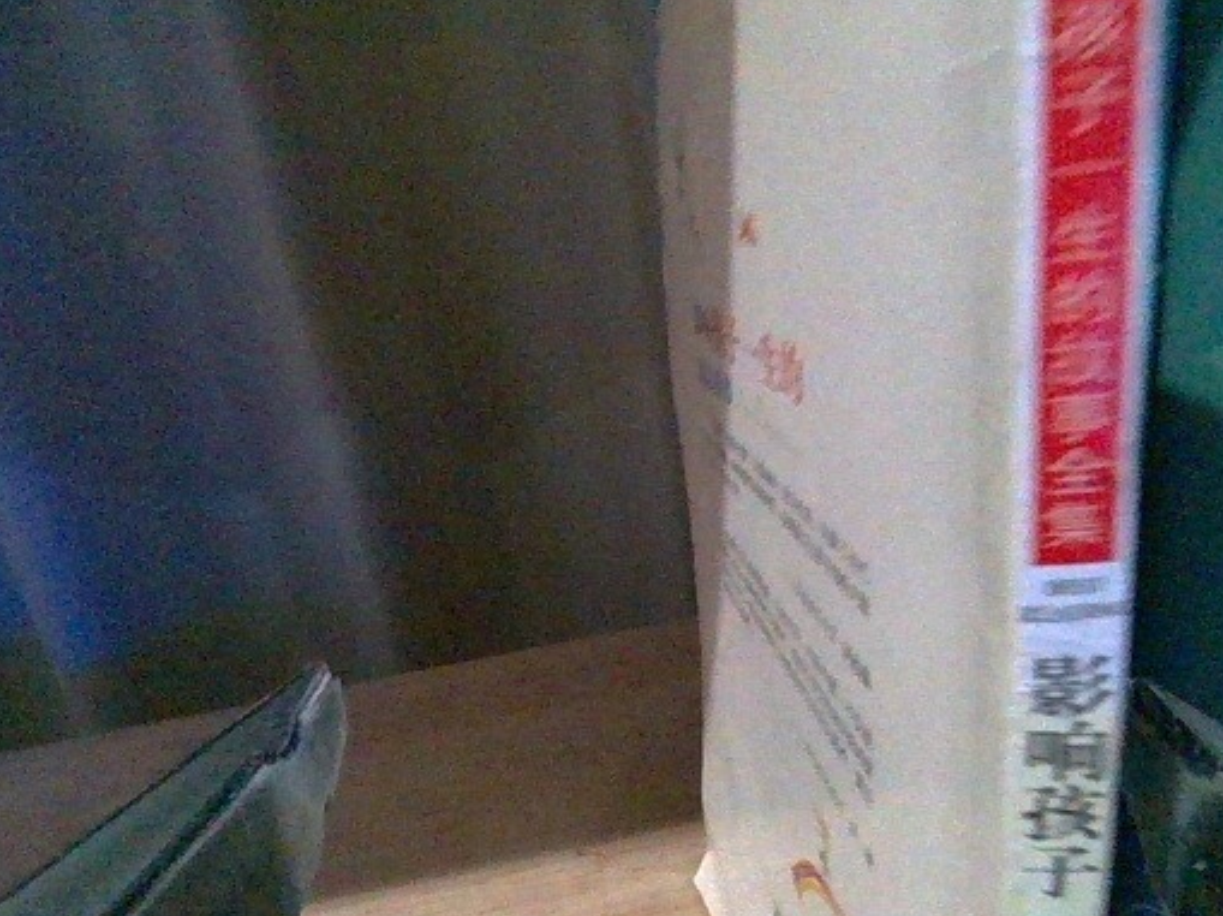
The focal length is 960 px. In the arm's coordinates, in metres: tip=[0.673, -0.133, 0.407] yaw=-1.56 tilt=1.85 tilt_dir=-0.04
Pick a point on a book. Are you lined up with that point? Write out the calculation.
Book: pixel (904, 542)
Where the gripper would land, going straight down: below the picture
Offset right in the picture ~ 0.020 m
Offset up in the picture ~ -0.004 m
Picture right, in the arm's axes = (cos(yaw), sin(yaw)) = (cos(-1.56), sin(-1.56)) = (0.011, -1.000)
Picture up, in the arm's axes = (-sin(yaw), cos(yaw)) = (1.000, 0.011)
Move = offset right * picture right + offset up * picture up = 0.020 * (0.011, -1.000) + (-0.004) * (1.000, 0.011) = (-0.004, -0.020) m
New position = tip + move = (0.673, -0.133) + (-0.004, -0.020) = (0.669, -0.153) m
Distance to move = sqrt((-0.004)**2 + (-0.020)**2) = 0.02040 m
Lined up (within 0.02 m)? 0.02040 >= 0.02, so no
